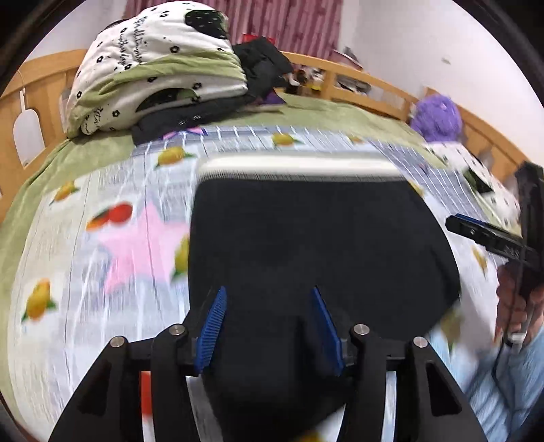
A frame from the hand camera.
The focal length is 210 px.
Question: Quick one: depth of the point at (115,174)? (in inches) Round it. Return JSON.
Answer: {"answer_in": 12}

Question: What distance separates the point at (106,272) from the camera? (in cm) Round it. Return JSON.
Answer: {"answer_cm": 19}

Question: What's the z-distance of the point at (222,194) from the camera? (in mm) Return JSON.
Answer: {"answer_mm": 214}

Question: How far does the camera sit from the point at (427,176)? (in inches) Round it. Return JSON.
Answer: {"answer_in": 19}

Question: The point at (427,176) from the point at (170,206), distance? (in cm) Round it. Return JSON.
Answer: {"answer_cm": 67}

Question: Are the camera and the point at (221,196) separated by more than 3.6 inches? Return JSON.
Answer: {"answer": true}

